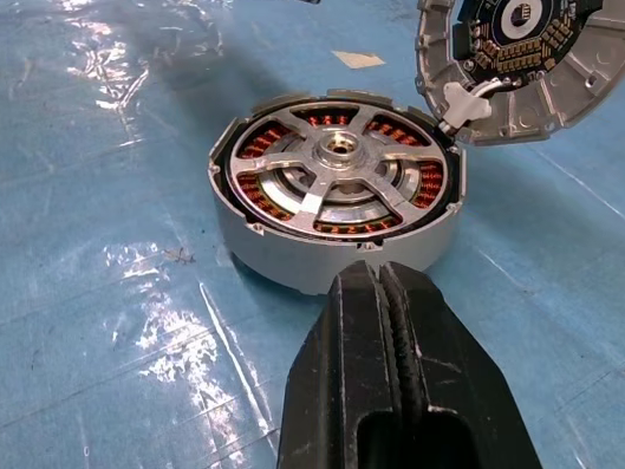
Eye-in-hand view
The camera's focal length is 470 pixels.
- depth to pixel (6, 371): 5.6 inches
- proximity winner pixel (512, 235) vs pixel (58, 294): pixel (58, 294)
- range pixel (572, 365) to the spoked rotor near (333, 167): 4.0 inches
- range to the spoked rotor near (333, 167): 6.5 inches
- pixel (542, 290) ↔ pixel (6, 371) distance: 7.1 inches
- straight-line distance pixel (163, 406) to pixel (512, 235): 5.7 inches
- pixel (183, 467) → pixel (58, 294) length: 3.0 inches
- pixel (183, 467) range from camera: 5.0 inches
